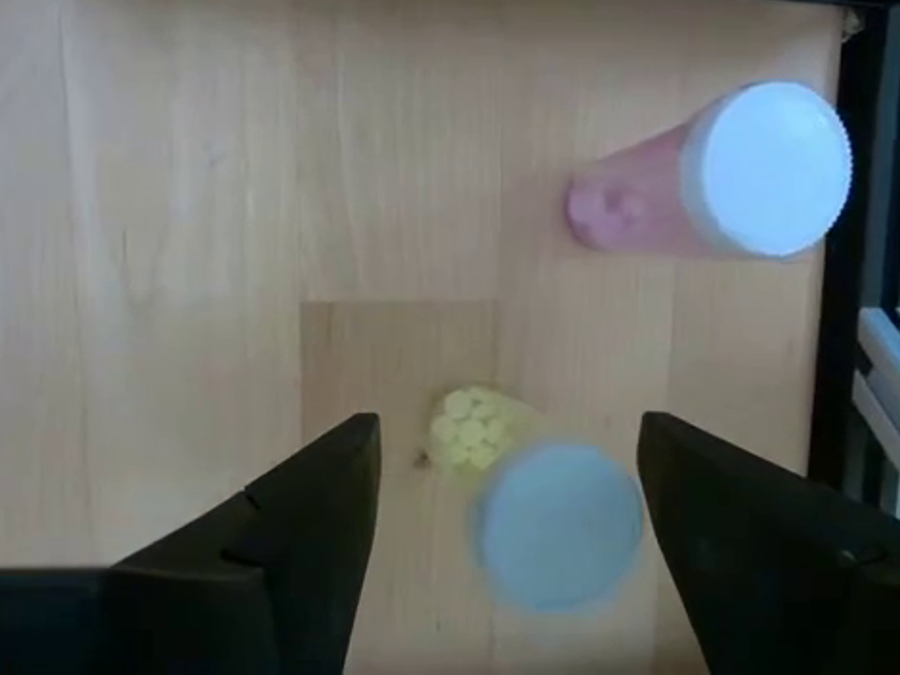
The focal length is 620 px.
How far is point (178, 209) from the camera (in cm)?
13.6
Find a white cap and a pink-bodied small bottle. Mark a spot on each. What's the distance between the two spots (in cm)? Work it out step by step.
White cap: at (769, 148), depth ≈ 9.2 cm
Pink-bodied small bottle: at (725, 188), depth ≈ 9.2 cm
Gap in the image plane ≈ 0.9 cm
Depth gap = 9.2 − 9.2 = 0.0 cm
Total distance = √(gap in the image plane² + depth gap²) = √(0.9² + 0.0²) = 0.9 cm
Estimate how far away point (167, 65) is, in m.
0.132
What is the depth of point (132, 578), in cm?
3.9
